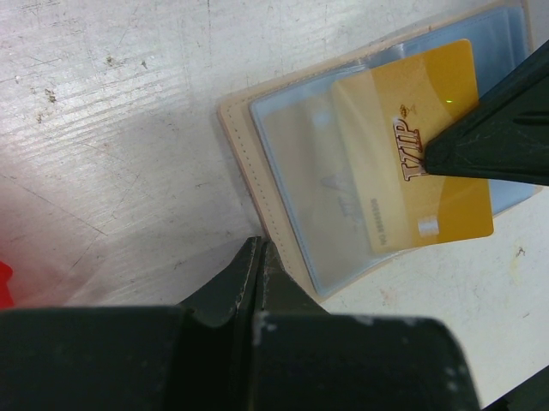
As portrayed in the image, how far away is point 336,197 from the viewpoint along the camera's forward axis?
15.4 centimetres

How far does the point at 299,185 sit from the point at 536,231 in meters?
0.170

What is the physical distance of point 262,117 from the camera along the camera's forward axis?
0.458ft

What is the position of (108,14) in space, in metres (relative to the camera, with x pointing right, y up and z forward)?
(-0.057, 0.068, 0.117)

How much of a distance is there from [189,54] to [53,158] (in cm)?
6.3

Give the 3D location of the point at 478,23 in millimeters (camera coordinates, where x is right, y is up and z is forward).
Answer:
(95, 86, 154)

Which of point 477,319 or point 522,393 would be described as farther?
point 522,393

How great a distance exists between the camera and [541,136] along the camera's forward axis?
11.8 cm

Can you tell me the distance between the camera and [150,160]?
0.429ft

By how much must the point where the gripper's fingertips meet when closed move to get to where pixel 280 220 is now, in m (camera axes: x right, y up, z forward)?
(0.009, 0.012, 0.002)

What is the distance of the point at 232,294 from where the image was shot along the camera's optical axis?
3.38 inches

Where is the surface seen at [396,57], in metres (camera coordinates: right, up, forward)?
(0.056, 0.068, 0.150)

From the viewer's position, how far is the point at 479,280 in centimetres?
20.5

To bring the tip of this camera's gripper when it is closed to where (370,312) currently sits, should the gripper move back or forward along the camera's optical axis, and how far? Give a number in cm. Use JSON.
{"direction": "forward", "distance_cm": 3.3}

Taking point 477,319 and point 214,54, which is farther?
point 477,319

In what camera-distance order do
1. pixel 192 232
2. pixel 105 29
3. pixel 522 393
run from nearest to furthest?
pixel 105 29
pixel 192 232
pixel 522 393

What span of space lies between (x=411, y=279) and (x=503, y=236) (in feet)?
0.227

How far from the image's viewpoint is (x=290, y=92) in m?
0.141

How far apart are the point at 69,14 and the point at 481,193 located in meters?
0.170

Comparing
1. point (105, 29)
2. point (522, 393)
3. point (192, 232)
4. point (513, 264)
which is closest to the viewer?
point (105, 29)

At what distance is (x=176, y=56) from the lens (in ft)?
0.414

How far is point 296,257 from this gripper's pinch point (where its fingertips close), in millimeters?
18

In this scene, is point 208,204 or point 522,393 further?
point 522,393

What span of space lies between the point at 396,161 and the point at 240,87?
0.073 m

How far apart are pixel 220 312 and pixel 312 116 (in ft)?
0.324

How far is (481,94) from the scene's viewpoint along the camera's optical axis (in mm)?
148

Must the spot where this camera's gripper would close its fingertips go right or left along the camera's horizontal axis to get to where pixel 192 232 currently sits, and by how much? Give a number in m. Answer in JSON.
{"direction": "left", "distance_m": 0.029}
